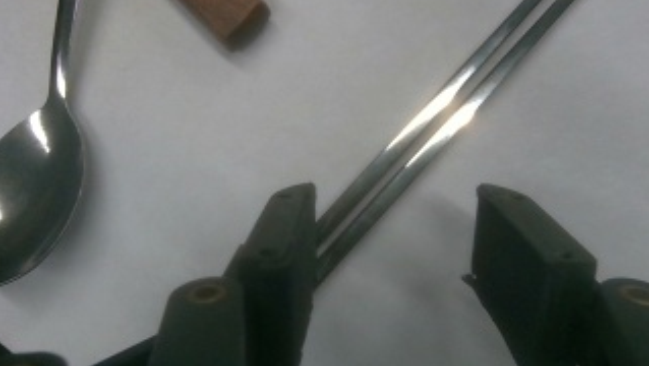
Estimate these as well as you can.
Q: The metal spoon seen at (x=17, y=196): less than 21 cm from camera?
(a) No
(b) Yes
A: b
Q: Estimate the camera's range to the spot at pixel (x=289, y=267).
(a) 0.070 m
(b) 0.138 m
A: a
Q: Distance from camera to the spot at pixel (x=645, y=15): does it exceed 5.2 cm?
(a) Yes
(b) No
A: a
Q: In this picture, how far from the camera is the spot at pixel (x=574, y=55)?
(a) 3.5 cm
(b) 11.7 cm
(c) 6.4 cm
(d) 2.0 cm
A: b
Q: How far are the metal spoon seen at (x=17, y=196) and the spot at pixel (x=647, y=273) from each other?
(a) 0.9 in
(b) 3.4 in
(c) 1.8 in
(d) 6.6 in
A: d
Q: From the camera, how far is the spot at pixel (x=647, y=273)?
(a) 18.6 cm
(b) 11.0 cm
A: b
